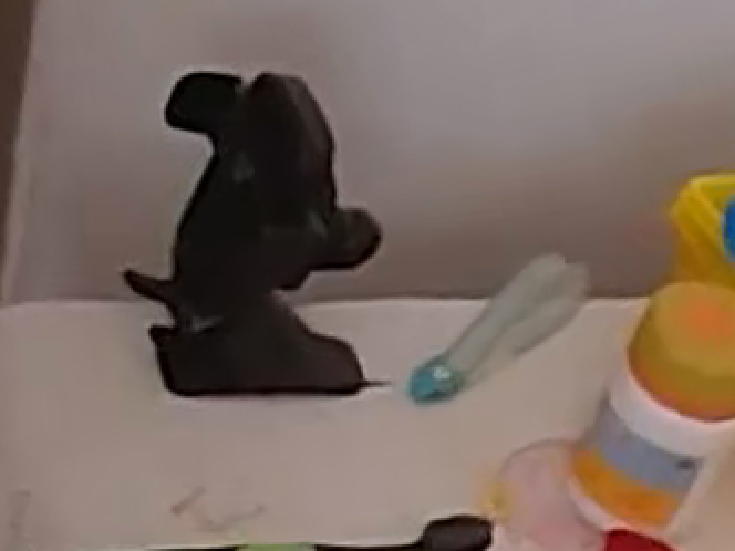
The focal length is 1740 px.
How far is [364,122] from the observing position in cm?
94.3

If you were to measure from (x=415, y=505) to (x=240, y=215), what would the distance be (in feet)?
0.41

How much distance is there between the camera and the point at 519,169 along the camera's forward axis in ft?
3.18

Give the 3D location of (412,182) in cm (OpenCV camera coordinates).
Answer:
(2.5, -5.1, 97.8)

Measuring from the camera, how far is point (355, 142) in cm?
95.4

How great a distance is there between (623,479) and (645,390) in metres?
0.04

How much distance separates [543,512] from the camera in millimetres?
663

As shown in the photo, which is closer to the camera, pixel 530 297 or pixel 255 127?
pixel 255 127

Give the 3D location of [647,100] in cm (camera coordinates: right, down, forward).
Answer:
(14.5, -9.0, 93.6)

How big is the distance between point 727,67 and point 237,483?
0.39m

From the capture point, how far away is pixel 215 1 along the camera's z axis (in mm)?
886

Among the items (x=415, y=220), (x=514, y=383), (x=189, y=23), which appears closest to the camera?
(x=514, y=383)

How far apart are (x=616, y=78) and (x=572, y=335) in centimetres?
22.7

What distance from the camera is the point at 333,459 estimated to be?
2.186ft

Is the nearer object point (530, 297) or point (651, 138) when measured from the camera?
point (530, 297)

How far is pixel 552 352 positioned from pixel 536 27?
0.851 ft

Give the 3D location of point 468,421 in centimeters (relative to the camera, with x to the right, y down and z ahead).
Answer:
(4.0, 5.8, 69.2)

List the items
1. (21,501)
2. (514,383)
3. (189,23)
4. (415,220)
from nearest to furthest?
(21,501), (514,383), (189,23), (415,220)

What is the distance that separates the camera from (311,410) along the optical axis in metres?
0.69

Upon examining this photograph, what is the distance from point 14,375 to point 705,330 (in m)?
0.26

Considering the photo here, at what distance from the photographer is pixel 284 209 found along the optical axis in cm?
63.1

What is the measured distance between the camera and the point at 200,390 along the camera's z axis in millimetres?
677

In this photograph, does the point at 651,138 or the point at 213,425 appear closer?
the point at 213,425
